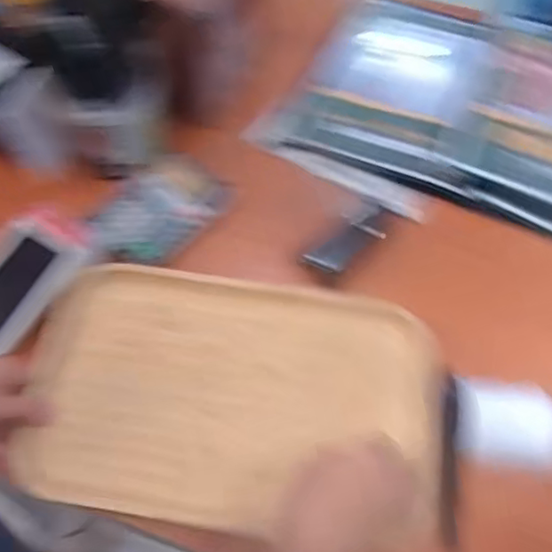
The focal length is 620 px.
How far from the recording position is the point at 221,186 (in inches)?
26.40

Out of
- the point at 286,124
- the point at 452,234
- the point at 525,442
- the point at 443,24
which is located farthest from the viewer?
the point at 443,24

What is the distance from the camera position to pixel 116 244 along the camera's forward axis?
62.4 cm

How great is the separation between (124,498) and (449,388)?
0.997 ft

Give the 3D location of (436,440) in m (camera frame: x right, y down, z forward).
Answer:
(0.140, 0.144, 0.537)

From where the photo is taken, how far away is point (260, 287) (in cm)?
60.4

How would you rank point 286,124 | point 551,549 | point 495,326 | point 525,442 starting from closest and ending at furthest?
point 551,549, point 525,442, point 495,326, point 286,124

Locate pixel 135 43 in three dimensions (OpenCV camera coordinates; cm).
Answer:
(-14.4, -23.6, 63.8)

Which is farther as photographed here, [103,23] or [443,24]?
[443,24]

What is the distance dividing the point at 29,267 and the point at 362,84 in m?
0.45

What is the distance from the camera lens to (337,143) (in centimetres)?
72.7

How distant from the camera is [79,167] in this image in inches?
26.72

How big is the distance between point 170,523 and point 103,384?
0.14 meters

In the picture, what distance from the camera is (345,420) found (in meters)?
0.53

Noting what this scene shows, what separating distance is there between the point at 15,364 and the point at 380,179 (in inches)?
16.94

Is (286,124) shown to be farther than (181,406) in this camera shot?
Yes

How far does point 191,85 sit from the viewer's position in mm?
738

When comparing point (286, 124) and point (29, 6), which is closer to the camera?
point (29, 6)

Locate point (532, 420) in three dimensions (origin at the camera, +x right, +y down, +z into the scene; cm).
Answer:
(22.3, 12.6, 54.0)

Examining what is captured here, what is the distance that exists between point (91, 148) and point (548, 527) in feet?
1.83

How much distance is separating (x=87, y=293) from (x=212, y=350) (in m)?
0.14

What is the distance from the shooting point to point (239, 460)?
1.689ft

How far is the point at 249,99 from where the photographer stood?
0.81 metres
